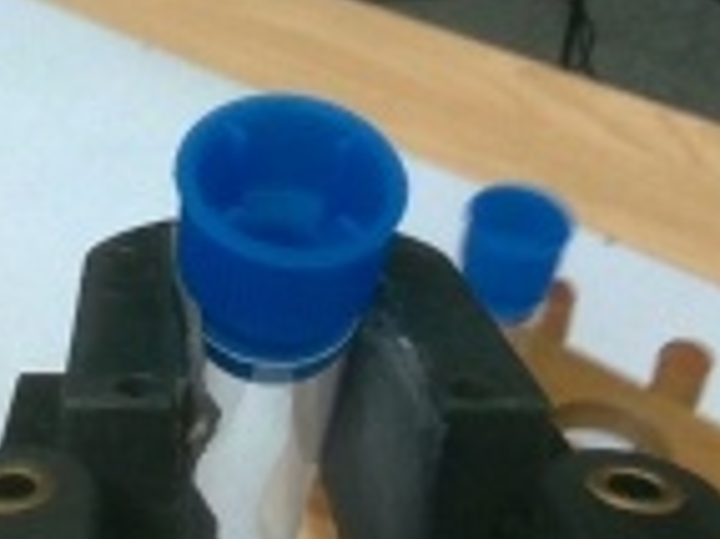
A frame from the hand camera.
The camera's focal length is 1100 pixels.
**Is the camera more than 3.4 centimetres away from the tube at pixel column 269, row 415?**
yep

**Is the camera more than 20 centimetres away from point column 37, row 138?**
yep

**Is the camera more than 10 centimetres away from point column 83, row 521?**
nope

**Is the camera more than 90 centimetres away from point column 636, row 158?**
nope

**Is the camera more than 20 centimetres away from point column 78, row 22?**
yep

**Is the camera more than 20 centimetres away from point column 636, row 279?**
yep

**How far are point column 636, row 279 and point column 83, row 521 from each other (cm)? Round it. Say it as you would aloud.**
thirty centimetres

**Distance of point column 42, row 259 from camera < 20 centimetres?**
nope

